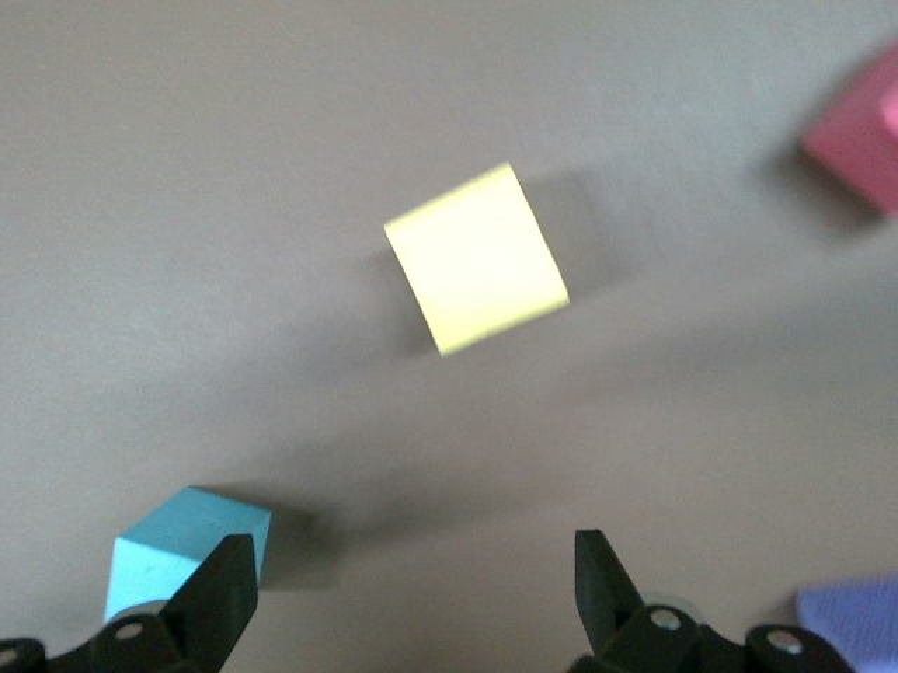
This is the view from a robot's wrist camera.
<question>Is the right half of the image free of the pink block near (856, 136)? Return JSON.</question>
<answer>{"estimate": "no"}</answer>
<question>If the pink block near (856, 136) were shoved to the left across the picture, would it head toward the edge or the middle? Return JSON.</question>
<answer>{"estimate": "the middle"}</answer>
